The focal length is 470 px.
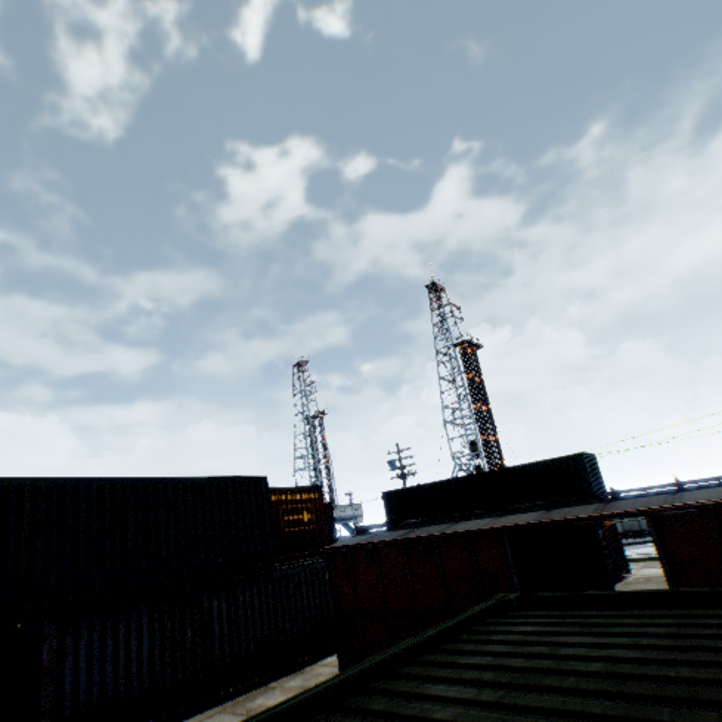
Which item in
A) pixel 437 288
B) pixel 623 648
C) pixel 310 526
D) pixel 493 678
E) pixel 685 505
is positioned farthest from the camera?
pixel 437 288

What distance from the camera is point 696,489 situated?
370 inches

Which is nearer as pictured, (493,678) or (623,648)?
(493,678)

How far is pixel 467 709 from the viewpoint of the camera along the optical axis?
244cm

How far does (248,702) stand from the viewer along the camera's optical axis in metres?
11.7

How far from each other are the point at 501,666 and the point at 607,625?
48.9 inches

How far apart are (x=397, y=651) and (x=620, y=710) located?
1.48 metres

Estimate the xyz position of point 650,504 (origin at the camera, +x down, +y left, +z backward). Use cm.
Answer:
(267, -521, -899)

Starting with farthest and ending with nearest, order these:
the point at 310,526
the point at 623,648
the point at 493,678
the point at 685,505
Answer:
1. the point at 310,526
2. the point at 685,505
3. the point at 623,648
4. the point at 493,678

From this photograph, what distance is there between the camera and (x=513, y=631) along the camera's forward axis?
386 centimetres

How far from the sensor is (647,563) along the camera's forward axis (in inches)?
1056

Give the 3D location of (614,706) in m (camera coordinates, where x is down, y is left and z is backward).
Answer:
(1.63, -1.17, -2.24)

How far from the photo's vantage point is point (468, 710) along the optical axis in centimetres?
236

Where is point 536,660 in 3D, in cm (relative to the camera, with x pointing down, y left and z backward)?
(193, -110, -303)

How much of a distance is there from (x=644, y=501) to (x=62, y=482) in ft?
41.2

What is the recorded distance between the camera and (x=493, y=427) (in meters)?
61.7

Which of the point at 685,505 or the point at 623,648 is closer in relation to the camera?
the point at 623,648

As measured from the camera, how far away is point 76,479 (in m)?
10.8

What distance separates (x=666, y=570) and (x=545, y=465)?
56.9ft

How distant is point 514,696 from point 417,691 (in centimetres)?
56

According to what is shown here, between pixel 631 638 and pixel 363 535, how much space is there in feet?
35.3

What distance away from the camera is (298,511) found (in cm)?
1982

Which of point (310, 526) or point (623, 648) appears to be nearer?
point (623, 648)
